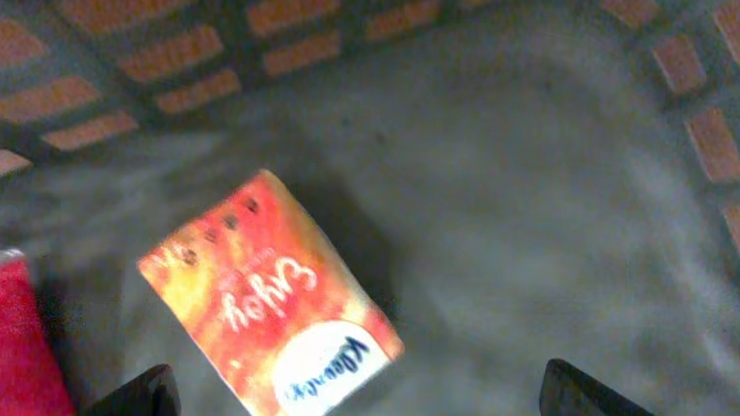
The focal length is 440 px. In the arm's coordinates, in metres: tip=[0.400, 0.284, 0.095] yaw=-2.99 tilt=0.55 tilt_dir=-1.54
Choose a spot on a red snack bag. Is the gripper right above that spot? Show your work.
Red snack bag: at (2, 401)
Going straight down, the gripper lands at: (350, 352)
Offset right in the picture ≈ -0.106 m
Offset up in the picture ≈ -0.016 m
Picture right, in the arm's axes = (cos(yaw), sin(yaw)) = (cos(-2.99), sin(-2.99)) = (-0.989, -0.151)
Picture up, in the arm's axes = (-sin(yaw), cos(yaw)) = (0.151, -0.989)
Move = offset right × picture right + offset up × picture up = -0.106 × (-0.989, -0.151) + (-0.016) × (0.151, -0.989) = (0.102, 0.032) m
Target = tip + move = (0.400, 0.284) + (0.102, 0.032) = (0.502, 0.316) m
Length of the move = √(0.102² + 0.032²) = 0.107 m
Lined up (within 0.02 m)? 0.107 ≥ 0.02, so no
